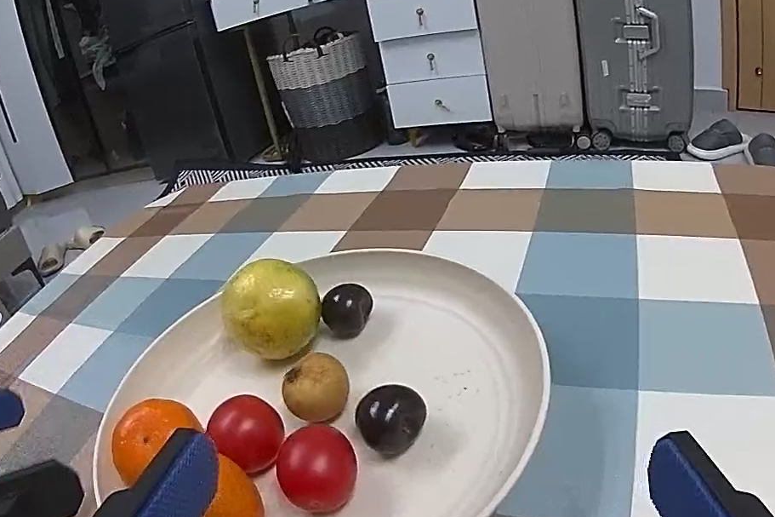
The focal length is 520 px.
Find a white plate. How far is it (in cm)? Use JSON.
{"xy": [478, 318], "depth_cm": 24.8}
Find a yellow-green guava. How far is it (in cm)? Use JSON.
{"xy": [270, 309], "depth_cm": 23.3}
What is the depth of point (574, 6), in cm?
149.3
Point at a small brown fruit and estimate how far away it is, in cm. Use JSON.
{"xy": [316, 386], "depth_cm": 21.1}
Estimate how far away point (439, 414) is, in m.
0.215
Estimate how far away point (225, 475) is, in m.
0.160
